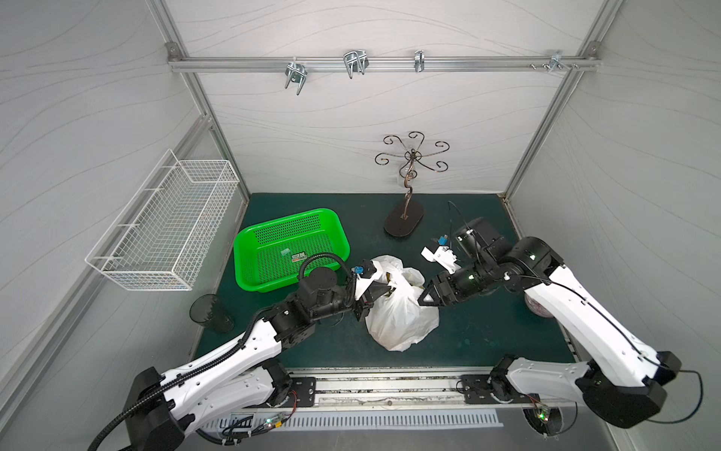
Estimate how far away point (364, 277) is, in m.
0.576
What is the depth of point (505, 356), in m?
0.702
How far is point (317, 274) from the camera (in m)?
0.548
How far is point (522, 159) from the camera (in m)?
1.121
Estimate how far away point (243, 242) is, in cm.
97.4
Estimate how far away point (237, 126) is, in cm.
99.5
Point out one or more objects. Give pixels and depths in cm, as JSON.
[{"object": "bronze scroll hanger stand", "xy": [404, 217], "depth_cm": 113.1}]
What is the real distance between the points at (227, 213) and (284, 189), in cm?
50.4
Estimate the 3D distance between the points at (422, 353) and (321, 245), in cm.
51.3
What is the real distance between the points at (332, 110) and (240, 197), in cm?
59.2
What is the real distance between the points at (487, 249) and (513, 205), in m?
0.902
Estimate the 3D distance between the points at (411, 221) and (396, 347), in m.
0.501
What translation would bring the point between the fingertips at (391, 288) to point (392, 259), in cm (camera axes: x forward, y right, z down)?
5.4, 0.7, -6.5
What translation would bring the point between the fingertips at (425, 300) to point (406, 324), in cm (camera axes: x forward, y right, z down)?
4.1, -3.8, 7.0
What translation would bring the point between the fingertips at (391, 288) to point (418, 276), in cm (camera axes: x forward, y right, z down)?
5.1, 7.7, -2.0
